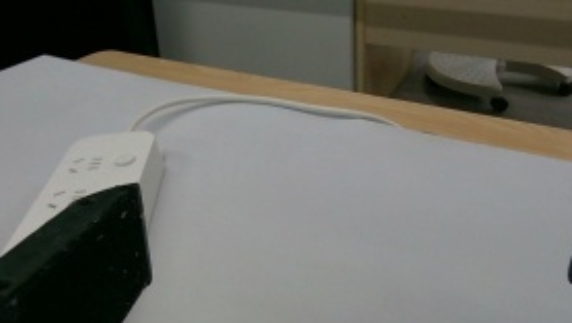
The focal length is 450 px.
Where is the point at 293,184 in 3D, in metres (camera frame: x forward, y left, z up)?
(0.353, -0.006, -0.018)

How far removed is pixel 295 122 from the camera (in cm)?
44.7

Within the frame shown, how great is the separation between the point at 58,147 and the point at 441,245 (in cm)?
35.9

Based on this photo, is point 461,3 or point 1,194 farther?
point 461,3

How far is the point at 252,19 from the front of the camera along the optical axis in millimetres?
1688

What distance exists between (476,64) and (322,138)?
1.763 m

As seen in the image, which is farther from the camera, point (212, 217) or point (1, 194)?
point (1, 194)

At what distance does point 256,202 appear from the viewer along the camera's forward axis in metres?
0.336

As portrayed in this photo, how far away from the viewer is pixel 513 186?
327 mm

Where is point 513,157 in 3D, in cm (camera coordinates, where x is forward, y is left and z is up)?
(36.0, -19.0, 0.4)

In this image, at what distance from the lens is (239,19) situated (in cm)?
171.4

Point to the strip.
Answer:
(93, 182)

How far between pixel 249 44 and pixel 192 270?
155.5 cm

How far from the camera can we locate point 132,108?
50.6 cm

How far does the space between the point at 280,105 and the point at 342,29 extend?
1145 millimetres

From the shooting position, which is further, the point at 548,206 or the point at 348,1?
the point at 348,1

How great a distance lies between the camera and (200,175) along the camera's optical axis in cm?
37.4

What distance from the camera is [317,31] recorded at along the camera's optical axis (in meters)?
1.581
